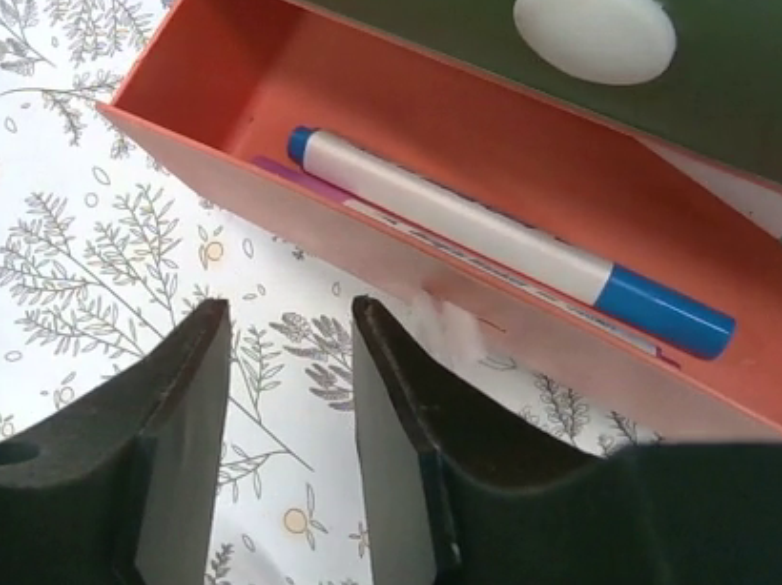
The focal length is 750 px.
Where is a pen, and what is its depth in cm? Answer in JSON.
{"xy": [576, 273], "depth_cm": 18.7}
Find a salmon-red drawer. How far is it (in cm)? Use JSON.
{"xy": [243, 67], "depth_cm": 21.2}
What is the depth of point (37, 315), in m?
0.314
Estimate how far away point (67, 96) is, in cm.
34.2
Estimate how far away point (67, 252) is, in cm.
32.0
